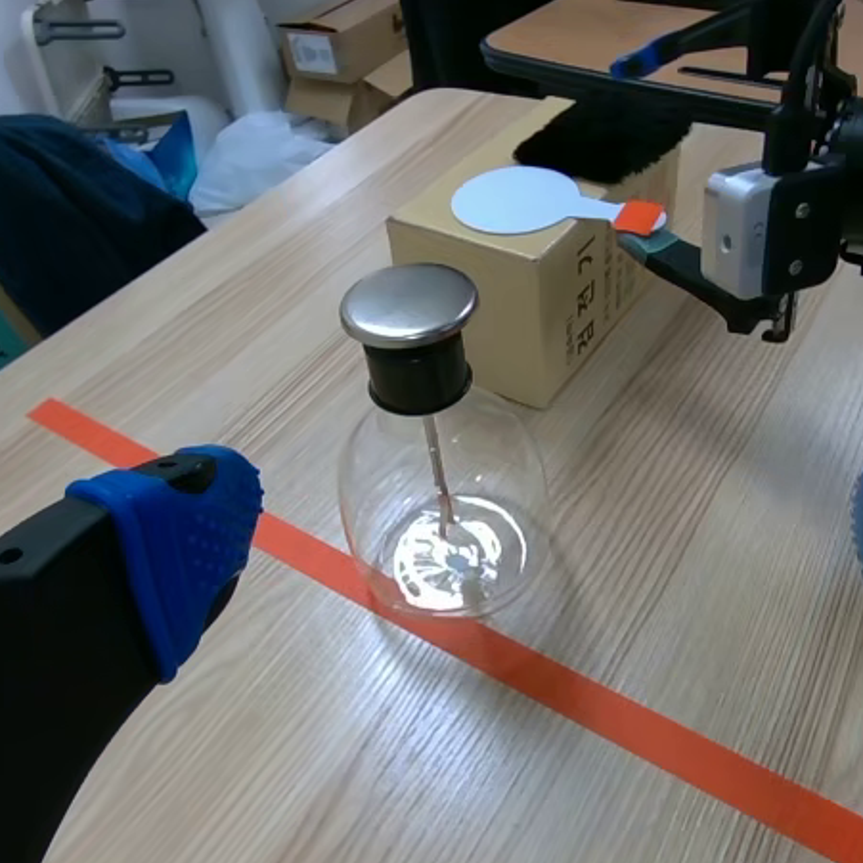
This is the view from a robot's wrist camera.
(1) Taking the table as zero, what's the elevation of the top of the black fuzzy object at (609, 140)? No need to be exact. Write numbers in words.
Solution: eleven centimetres
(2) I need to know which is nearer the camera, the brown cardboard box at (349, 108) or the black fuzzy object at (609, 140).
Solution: the black fuzzy object
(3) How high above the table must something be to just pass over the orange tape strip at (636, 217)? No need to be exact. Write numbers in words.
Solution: ten centimetres
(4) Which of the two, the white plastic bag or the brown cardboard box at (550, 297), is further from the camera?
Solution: the white plastic bag
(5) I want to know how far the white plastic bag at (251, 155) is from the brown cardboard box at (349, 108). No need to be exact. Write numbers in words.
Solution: thirty centimetres
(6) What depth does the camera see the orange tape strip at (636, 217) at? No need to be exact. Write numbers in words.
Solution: thirty-eight centimetres
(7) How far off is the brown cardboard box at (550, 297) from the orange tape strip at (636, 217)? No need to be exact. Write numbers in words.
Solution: six centimetres
